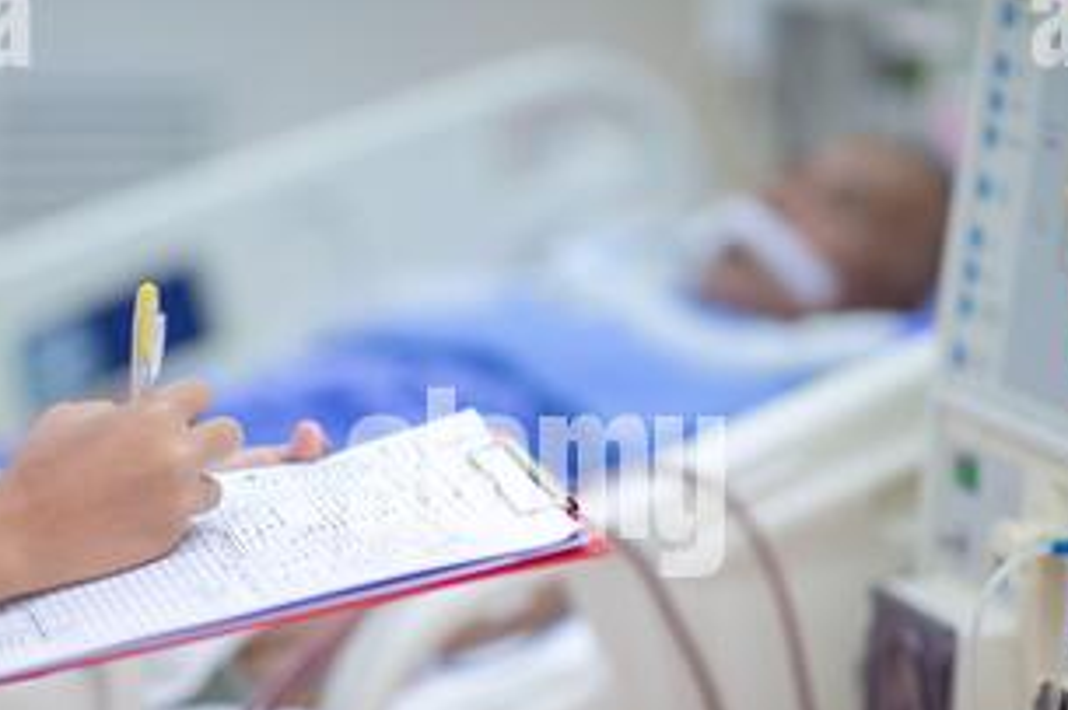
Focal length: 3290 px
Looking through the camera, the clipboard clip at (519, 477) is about 139.6 cm away.
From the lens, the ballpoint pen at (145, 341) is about 137.6 cm away.
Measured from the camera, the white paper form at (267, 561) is 134.8 cm away.
